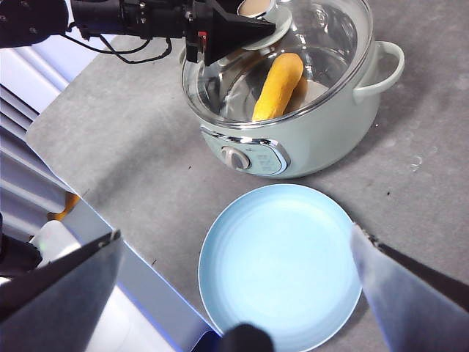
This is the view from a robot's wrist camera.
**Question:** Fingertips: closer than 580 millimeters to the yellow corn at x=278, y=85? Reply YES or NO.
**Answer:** YES

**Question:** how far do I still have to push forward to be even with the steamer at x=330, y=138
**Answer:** 254 millimeters

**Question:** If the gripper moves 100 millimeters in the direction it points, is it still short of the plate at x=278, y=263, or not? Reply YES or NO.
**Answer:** YES

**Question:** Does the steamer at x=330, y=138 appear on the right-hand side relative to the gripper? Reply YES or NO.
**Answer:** YES

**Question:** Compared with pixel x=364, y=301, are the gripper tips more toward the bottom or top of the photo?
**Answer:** Top

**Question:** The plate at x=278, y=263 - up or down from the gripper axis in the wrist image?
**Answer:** Down

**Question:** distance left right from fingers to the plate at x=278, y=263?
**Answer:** Right by 48 millimeters

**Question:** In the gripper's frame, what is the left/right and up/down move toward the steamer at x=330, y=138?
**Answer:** Right by 104 millimeters, then down by 26 millimeters

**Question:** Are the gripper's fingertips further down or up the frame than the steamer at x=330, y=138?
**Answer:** Down

